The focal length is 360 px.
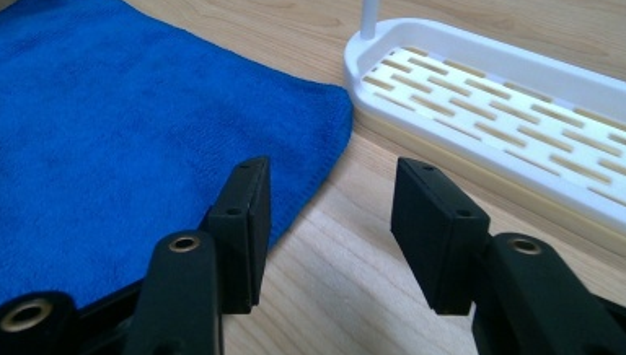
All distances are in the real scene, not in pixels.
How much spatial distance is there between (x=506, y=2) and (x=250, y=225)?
0.849 feet

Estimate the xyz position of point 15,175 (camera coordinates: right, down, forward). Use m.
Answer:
(-0.141, -0.001, 0.163)

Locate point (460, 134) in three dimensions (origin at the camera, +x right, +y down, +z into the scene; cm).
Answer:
(6.2, -1.8, 15.0)

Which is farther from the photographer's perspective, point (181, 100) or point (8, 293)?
point (181, 100)

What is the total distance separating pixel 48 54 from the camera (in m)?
0.225

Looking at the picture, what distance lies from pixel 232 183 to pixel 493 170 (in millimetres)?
109

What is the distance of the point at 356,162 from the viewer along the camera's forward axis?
164 millimetres

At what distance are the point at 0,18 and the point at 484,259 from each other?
34.8cm

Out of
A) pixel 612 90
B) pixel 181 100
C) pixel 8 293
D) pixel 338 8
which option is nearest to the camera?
pixel 8 293

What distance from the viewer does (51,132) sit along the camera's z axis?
179 millimetres

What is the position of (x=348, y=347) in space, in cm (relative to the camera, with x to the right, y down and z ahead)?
(1.2, 5.6, 11.8)

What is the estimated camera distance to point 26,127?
0.597ft

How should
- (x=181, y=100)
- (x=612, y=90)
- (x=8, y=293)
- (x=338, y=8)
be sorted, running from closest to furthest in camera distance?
1. (x=8, y=293)
2. (x=612, y=90)
3. (x=181, y=100)
4. (x=338, y=8)

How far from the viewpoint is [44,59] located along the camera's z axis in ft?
0.726

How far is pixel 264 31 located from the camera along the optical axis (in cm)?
23.4

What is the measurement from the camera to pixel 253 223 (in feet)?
0.250

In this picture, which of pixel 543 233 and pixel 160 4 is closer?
pixel 543 233

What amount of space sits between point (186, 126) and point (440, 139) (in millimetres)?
121

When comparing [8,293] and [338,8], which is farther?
[338,8]

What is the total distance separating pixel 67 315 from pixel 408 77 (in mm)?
170

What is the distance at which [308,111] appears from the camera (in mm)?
176

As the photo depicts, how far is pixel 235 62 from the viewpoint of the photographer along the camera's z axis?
20.6 centimetres

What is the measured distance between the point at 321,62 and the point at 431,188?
0.478ft
